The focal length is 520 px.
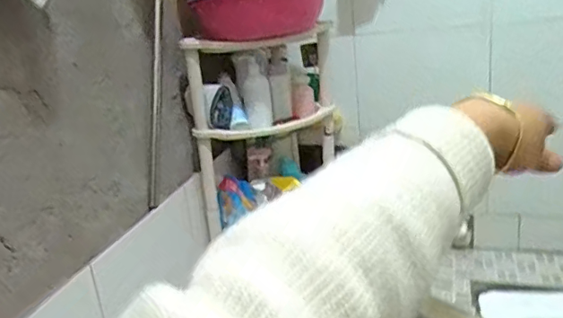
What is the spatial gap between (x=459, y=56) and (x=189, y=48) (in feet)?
2.105

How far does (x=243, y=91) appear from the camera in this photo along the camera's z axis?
3.433 ft

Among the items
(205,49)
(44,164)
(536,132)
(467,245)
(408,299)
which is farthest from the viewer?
(467,245)

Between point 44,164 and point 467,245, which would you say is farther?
point 467,245

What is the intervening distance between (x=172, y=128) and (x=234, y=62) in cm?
18.9

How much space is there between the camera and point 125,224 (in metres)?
0.909

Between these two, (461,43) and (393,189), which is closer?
(393,189)

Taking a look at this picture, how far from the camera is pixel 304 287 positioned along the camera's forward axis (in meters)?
0.216

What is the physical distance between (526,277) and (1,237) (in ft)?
3.645

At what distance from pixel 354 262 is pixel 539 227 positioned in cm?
125.7

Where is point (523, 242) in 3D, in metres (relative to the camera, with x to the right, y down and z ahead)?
(0.622, 0.216, 1.333)

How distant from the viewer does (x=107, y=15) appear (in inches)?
33.54

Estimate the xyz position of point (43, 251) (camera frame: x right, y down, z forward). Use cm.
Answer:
(-33.8, 13.1, 73.6)

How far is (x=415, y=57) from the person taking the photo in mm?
1260

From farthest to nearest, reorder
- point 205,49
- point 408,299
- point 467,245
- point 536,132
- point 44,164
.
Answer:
point 467,245, point 205,49, point 44,164, point 536,132, point 408,299

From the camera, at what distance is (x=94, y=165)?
81.1cm

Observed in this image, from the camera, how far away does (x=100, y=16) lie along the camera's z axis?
0.836m

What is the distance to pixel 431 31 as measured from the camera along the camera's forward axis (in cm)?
122.8

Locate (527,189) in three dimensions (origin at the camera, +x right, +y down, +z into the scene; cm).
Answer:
(61.7, 7.5, 129.8)

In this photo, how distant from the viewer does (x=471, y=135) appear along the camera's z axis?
12.41 inches

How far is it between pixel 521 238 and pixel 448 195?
1.182m

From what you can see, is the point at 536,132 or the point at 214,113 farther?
the point at 214,113

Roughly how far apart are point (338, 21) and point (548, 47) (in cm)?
48.1
